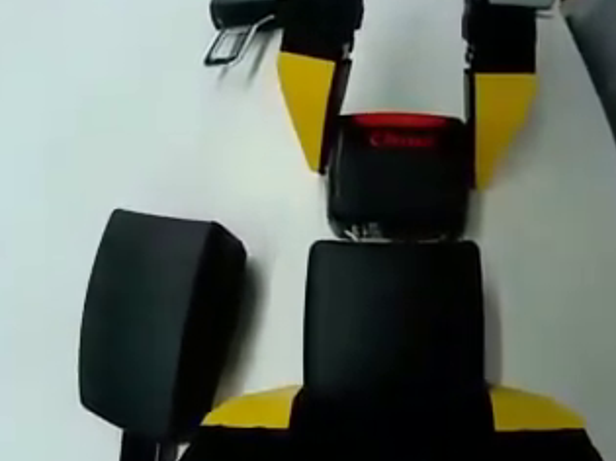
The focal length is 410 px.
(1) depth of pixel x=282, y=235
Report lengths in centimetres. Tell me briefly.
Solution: Pixel x=282, y=235 appears at a camera distance of 16.4cm.
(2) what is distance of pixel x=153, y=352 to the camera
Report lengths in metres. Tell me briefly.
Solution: The camera sees pixel x=153, y=352 at a depth of 0.125m.
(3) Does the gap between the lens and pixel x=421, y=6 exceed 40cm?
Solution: No.
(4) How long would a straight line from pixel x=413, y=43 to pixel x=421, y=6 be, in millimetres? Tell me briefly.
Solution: The distance separating pixel x=413, y=43 and pixel x=421, y=6 is roughly 37mm.
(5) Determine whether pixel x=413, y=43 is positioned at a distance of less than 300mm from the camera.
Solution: Yes.
